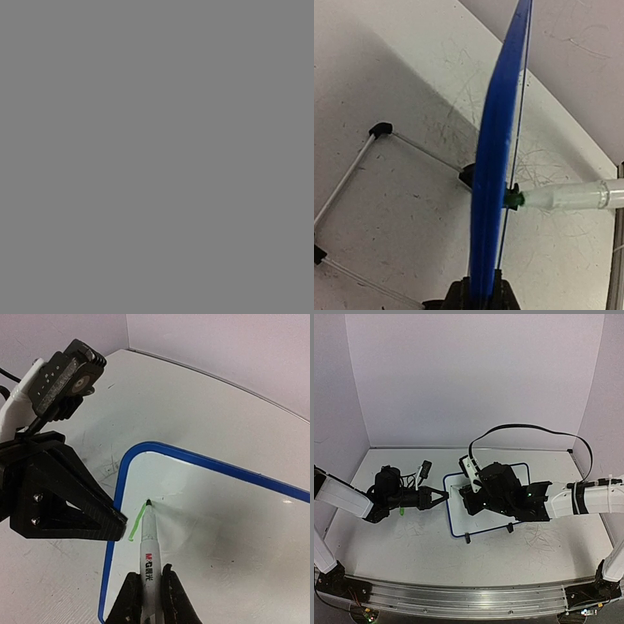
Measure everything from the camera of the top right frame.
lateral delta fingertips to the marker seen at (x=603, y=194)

right 3.9 cm

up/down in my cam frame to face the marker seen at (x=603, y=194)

up

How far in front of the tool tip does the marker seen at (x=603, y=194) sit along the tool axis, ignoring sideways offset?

1.7 cm

